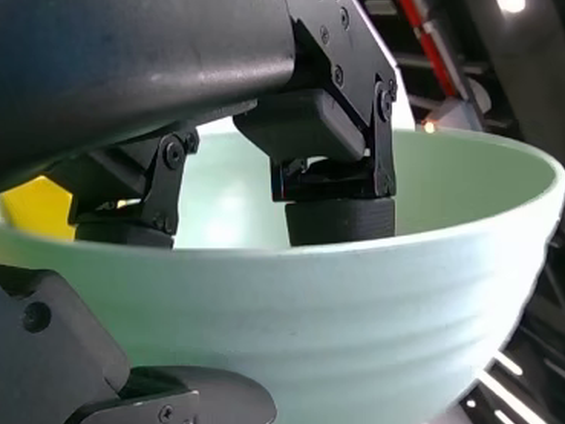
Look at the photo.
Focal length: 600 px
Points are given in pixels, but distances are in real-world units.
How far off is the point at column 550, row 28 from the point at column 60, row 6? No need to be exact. 14 feet
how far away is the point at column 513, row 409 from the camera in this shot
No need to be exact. 20 feet
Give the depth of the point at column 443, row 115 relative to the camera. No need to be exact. 17 feet
